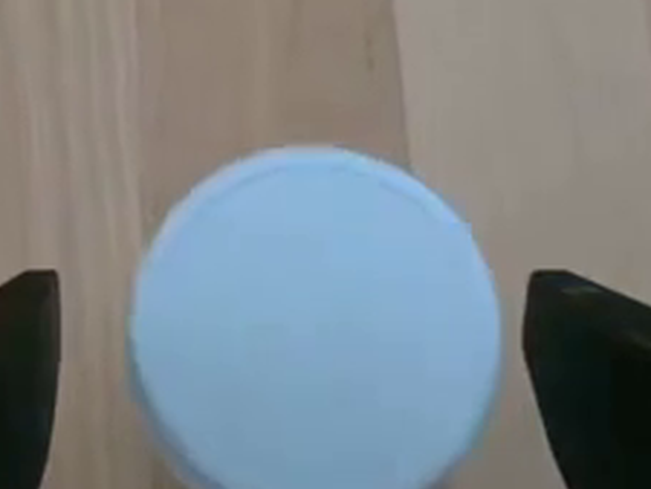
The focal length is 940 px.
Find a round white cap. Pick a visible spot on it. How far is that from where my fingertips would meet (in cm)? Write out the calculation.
Where the fingertips would meet: at (289, 306), depth ~ 10.9 cm
Round white cap: at (319, 313), depth ~ 9.0 cm
Ahead = object depth - fingertip depth = 9.0 - 10.9 = -1.9 cm
Right of the fingertips ~ 0.1 cm
Down from the fingertips ~ -0.2 cm
Total distance = sqrt(ahead**2 + right**2 + down**2) = sqrt((-1.9)**2 + 0.1**2 + (-0.2)**2) = 1.9 cm
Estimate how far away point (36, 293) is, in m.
0.098
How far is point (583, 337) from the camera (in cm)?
9.1
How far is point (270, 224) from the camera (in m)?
0.094
